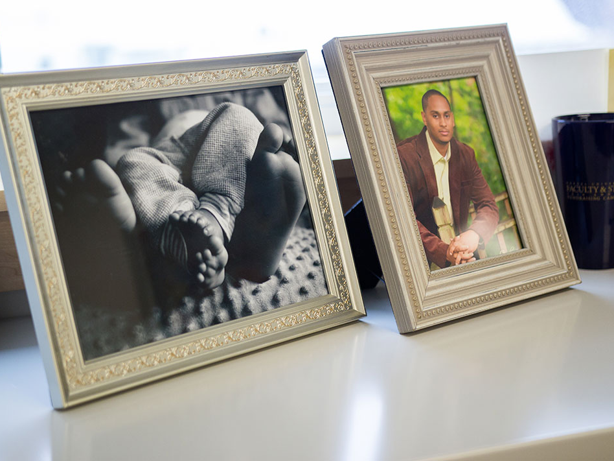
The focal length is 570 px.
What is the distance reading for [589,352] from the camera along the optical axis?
0.59m

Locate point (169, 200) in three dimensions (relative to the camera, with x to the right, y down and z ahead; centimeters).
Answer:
(-14, -3, 59)

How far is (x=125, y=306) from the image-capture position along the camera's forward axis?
21.8 inches

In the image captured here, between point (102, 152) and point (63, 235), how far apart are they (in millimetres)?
93

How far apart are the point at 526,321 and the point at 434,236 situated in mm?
147

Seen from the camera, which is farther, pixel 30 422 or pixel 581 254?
pixel 581 254

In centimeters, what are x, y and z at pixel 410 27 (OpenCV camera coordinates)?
(19, -37, 104)

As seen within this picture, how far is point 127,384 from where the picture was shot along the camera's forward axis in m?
0.54

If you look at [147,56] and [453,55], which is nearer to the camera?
[453,55]

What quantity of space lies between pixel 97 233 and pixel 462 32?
53 cm

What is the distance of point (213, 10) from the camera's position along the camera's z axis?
937 millimetres

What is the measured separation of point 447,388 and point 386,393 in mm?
57

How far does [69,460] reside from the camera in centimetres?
45

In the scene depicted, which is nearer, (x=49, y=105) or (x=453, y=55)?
(x=49, y=105)

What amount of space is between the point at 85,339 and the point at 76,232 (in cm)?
10

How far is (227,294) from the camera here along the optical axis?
1.98 feet

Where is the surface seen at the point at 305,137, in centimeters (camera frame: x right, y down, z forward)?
(0, -11, 67)

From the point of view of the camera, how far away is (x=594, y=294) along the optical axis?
75cm

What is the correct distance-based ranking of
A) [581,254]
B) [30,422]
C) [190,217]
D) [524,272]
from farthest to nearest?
[581,254], [524,272], [190,217], [30,422]

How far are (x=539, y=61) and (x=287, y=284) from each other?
2.31 feet

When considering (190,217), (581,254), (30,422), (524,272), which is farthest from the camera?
(581,254)

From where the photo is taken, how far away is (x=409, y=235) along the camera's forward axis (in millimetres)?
664

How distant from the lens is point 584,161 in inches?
32.3
